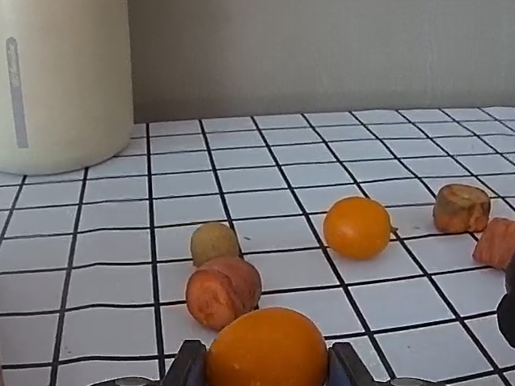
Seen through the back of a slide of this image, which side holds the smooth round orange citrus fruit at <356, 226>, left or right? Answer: Left.
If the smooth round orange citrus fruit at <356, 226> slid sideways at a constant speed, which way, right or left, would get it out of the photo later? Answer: Left.
